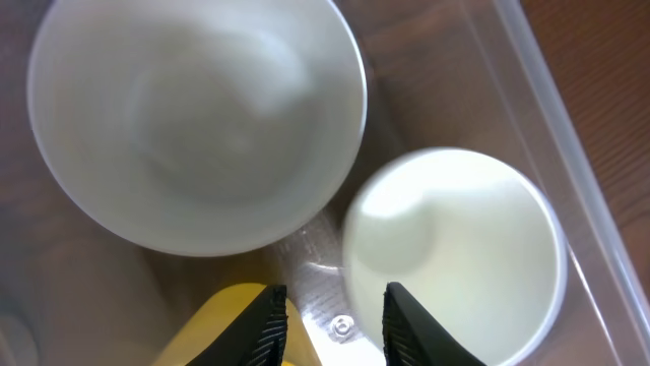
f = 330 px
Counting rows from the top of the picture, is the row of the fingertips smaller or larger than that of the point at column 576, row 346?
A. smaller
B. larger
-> A
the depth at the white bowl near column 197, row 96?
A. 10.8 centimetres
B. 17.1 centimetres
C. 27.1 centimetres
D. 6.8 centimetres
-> B
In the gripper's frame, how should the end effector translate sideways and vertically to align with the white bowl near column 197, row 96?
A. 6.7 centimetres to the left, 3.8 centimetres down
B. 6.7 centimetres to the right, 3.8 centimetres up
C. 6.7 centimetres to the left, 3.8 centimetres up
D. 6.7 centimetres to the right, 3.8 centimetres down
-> C
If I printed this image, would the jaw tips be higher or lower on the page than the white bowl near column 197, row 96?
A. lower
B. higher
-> A
